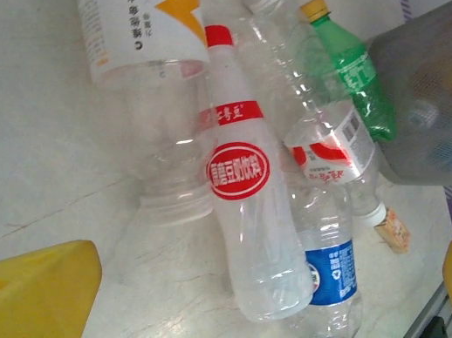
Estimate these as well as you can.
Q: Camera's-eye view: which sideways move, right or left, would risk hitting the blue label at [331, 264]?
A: right
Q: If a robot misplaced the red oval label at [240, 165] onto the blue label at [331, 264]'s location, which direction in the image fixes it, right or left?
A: left
